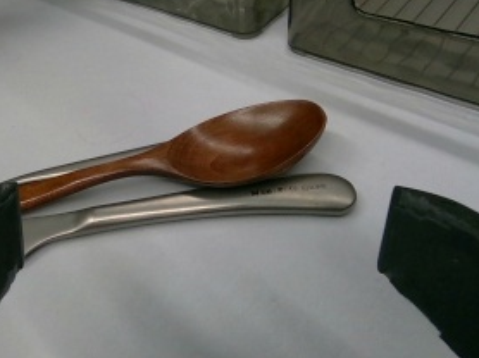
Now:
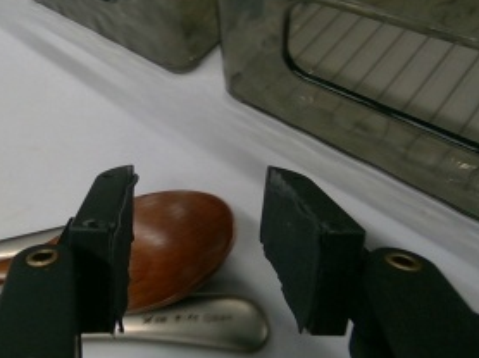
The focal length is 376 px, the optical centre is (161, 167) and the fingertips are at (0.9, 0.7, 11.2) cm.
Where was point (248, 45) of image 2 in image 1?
out of view
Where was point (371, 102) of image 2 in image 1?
[428, 28]
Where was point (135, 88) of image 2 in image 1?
[208, 50]
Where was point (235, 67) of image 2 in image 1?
[301, 22]
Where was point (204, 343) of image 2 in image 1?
[302, 206]
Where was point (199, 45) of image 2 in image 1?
[264, 15]
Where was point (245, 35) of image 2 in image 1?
out of view
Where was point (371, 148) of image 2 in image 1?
[419, 74]
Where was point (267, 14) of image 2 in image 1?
out of view
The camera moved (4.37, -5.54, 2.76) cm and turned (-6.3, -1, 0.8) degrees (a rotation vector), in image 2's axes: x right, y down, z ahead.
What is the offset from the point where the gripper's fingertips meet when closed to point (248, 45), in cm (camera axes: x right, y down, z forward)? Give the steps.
Match in image 1: out of view, so can't triangulate
Depth ≈ 13.7 cm
Right of the camera = (x − centre x) × depth ÷ focal length = (248 − 161) × 13.7 ÷ 376 = 3.2 cm
Down from the camera = (y − centre y) × depth ÷ focal length = (45 − 167) × 13.7 ÷ 376 = -4.4 cm
Offset = (right, down, depth) − fingertips = (3.2, -4.4, 13.7) − (0.9, 0.7, 11.2) = (2.3, -5.1, 2.5) cm
Between the fingers? no
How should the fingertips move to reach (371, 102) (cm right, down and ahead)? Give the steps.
Match in image 1: (428, 28)
Lens distortion: small
Without the rotation = (428, 28) rotated by (6.3, 1, -0.8) degrees = (449, -28)
Disparity in y = -28 − 102 = -130 px
Pixels from centre = -28 − 167 = -195 px
Depth = (focal length × move down − pixels from centre × move ahead) ÷ disparity = (376 × (-5.54) − (-195) × 2.76) ÷ (-130) = (-2083.04 − (-538.2)) ÷ (-130) = -1544.84 ÷ (-130) = 11.9 cm
Right of the camera = (x − centre x) × depth ÷ focal length = (371 − 161) × 11.9 ÷ 376 = 6.6 cm
Down from the camera = (y − centre y) × depth ÷ focal length = (102 − 167) × 11.9 ÷ 376 = -2.1 cm
Offset = (right, down, depth) − fingertips = (6.6, -2.1, 11.9) − (0.9, 0.7, 11.2) = (5.7, -2.8, 0.7) cm
Between the fingers? no
